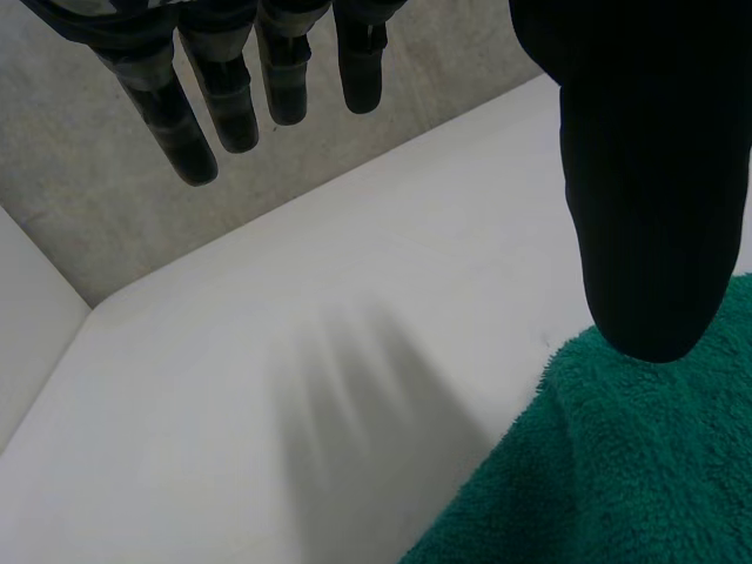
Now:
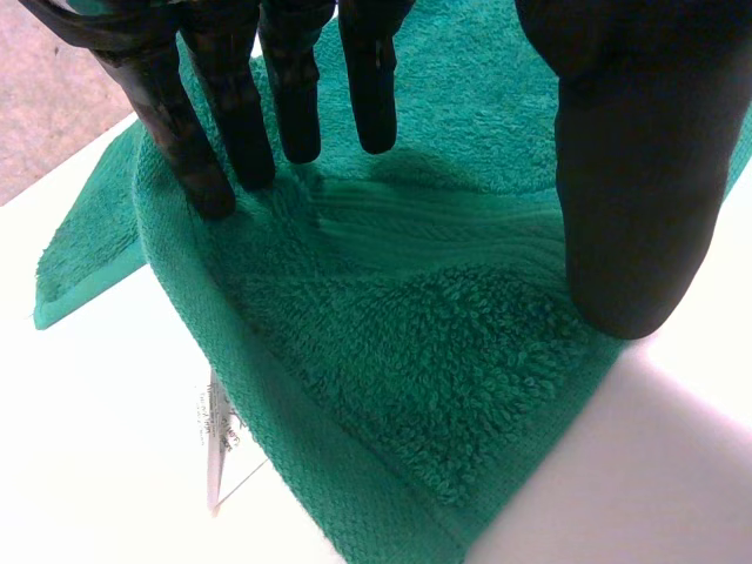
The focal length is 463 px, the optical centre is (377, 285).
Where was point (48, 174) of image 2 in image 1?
[238, 227]
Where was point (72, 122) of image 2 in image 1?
[269, 187]
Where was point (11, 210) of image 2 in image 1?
[207, 257]
